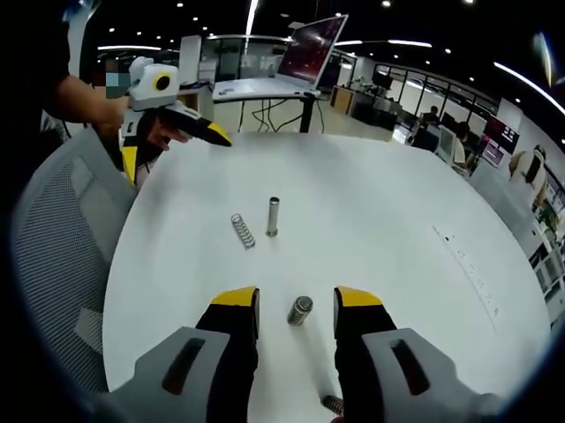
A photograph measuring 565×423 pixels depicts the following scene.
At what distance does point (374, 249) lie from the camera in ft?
0.830

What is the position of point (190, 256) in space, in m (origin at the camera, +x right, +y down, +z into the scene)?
(-0.126, 0.061, 0.205)

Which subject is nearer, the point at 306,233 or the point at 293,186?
the point at 306,233

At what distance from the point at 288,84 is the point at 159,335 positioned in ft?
2.056

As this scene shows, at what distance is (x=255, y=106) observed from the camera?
3.252m

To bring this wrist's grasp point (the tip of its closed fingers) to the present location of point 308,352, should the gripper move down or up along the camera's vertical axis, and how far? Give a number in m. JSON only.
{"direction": "down", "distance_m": 0.080}

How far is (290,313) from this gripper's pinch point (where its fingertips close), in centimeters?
6.0

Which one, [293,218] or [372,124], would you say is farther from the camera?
[372,124]

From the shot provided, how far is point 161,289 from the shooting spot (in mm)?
162

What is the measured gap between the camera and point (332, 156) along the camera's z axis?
18.74 inches

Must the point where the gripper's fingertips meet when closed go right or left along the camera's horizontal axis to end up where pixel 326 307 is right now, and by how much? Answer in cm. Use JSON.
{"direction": "right", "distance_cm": 3.5}

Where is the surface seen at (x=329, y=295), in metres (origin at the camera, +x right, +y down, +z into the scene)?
(0.044, 0.101, 0.194)

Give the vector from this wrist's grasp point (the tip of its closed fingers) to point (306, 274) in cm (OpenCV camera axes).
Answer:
(1.5, 1.8, 8.7)

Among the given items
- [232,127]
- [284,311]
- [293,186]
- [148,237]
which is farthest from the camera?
[232,127]

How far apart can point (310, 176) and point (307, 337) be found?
11.73 inches

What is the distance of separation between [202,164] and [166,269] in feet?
0.833

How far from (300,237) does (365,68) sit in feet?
22.461

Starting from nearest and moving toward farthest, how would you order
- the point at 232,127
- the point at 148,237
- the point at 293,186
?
1. the point at 148,237
2. the point at 293,186
3. the point at 232,127

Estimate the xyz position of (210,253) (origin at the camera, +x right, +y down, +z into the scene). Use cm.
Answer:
(-10.0, 5.7, 21.5)

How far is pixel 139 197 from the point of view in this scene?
26.4 cm

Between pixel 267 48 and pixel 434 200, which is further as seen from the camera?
pixel 267 48

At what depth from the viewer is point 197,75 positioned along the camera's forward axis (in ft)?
12.951

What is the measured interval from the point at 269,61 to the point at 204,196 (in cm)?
587.9

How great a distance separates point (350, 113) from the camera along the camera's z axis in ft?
14.644

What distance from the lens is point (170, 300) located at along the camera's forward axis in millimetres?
157

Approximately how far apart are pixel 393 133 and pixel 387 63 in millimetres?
2720

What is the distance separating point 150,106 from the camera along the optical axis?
0.178 meters
